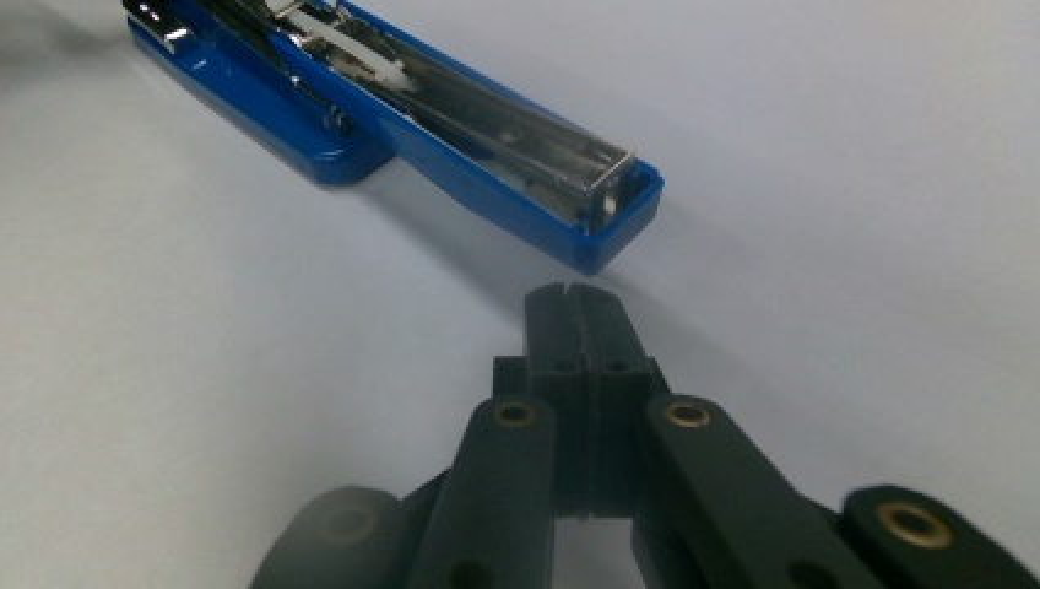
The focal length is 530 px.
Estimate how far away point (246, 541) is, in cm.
10.6
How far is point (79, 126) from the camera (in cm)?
17.7
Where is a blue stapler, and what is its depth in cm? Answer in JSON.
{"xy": [344, 92], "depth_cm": 13.2}
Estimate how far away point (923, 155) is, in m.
0.15
